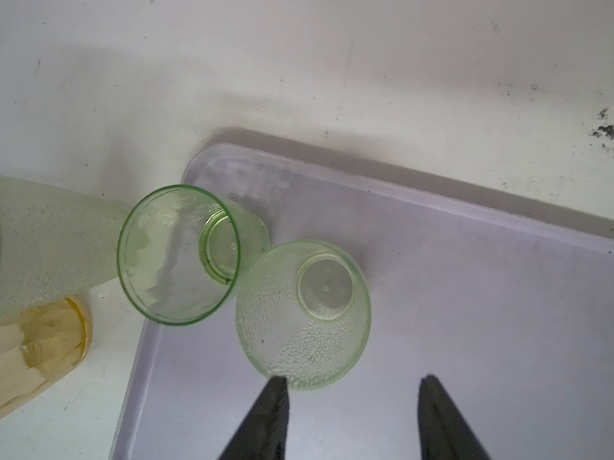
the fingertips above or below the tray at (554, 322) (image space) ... below
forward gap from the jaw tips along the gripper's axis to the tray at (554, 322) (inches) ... 5
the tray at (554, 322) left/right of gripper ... right
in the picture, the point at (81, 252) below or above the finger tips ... above
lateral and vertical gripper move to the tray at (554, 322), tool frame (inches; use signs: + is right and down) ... 6, 4
